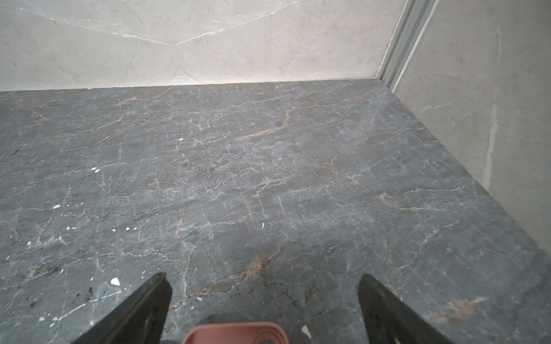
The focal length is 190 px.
- between pixel [120, 261] and pixel [343, 99] which is further from camera
a) pixel [343, 99]
b) pixel [120, 261]
- a
- depth check: pixel [244, 218] beyond pixel [217, 329]?
a) No
b) Yes
- b
- Pixel [145, 315] and pixel [317, 170]: which of them is farther from the lens?
a) pixel [145, 315]
b) pixel [317, 170]
- b
- how about pixel [271, 78], is it farther than 7 inches from the camera
a) No
b) Yes
- b
- Compute the norm of the vector from pixel [120, 261] to pixel [271, 78].
a) 7.7 inches
b) 14.9 inches
c) 28.7 inches
- b
